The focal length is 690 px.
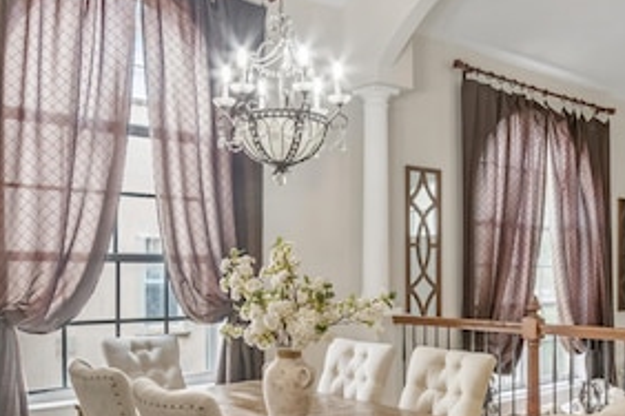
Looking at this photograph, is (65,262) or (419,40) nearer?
(65,262)

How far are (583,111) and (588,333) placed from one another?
3.64m

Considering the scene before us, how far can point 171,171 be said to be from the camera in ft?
12.9

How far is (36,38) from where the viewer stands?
3.53 metres

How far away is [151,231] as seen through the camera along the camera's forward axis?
4.11m

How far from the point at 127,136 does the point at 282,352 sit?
5.82ft

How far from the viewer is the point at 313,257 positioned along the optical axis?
465cm

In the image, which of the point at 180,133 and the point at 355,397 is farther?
the point at 180,133

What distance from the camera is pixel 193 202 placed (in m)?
4.01

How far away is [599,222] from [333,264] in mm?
2957

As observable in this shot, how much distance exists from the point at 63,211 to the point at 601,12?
4.44m

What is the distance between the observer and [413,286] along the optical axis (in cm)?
509

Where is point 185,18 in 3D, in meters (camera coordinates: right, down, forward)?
(-0.73, -1.09, 4.09)

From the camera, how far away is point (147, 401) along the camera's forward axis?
1.94m

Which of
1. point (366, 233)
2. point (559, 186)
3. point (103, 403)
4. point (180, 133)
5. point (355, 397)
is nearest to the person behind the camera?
point (103, 403)

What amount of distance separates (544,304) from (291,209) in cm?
291

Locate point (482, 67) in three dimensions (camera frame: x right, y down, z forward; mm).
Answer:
(1418, -1162, 5756)

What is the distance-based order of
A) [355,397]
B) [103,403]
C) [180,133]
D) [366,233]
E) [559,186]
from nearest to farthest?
[103,403] < [355,397] < [180,133] < [366,233] < [559,186]

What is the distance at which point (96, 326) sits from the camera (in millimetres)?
3879

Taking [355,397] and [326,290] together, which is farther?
[355,397]

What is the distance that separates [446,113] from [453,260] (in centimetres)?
115

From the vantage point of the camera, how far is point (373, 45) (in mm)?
4728

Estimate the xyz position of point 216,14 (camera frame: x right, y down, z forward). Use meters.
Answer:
(-0.57, -1.15, 4.22)
